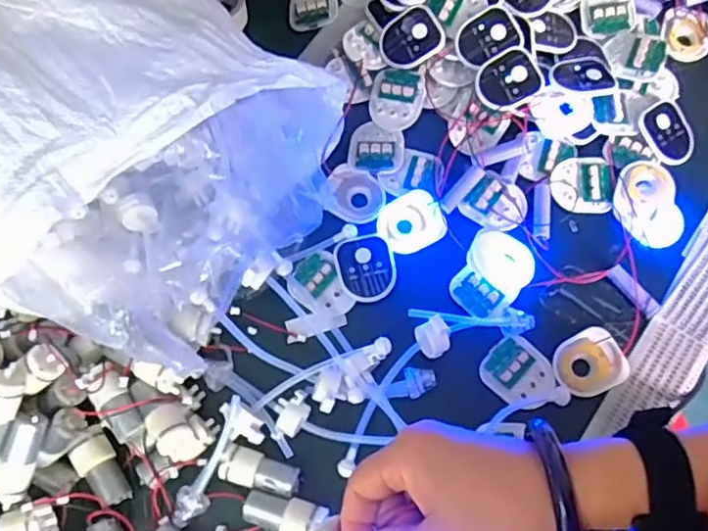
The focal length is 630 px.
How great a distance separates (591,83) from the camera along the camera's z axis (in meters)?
0.56

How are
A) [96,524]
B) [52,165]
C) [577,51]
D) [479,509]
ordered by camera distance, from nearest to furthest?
[479,509], [52,165], [96,524], [577,51]

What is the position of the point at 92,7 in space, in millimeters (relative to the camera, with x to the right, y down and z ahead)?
(-173, -170, 422)

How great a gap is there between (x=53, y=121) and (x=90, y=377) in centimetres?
19.3

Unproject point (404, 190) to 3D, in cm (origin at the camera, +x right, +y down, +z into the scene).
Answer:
(4.6, -6.7, 56.4)

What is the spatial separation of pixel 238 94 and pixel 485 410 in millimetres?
316

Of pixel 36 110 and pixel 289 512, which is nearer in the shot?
pixel 36 110

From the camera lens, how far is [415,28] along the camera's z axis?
583 mm

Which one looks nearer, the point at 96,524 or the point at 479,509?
the point at 479,509

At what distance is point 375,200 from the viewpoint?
1.863ft

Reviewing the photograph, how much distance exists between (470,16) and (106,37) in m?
0.32

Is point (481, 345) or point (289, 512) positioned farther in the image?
point (481, 345)

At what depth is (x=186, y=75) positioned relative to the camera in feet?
1.42

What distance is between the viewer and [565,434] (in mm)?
507

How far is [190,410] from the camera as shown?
0.49 m

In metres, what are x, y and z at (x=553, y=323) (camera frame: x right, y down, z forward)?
(0.171, 0.050, 0.537)

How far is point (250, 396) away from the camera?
0.52 m

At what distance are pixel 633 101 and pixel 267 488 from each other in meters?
0.46

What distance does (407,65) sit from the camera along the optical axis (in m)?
0.59

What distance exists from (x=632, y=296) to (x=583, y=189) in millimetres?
103

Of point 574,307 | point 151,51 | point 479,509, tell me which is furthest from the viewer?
point 574,307

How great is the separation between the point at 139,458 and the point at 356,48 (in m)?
0.40

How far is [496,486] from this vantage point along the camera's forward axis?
299mm
